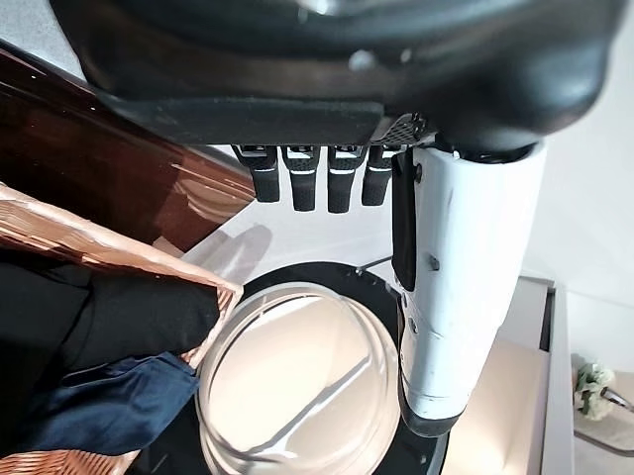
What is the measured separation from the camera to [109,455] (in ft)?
1.043

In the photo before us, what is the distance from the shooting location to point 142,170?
34.8cm

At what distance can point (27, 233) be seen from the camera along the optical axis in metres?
0.219

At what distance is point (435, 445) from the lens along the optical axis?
12.94 inches

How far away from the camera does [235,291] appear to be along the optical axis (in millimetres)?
382

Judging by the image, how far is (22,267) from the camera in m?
0.222

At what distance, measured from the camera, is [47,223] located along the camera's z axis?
0.697ft

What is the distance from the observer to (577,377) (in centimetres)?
126.8

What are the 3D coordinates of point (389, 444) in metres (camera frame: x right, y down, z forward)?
(0.066, 0.223, 0.343)

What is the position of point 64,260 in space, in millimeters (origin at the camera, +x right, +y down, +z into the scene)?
(-206, 21, 254)

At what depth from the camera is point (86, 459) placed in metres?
0.338

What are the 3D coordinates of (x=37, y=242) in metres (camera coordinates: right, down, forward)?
(-0.206, 0.006, 0.229)
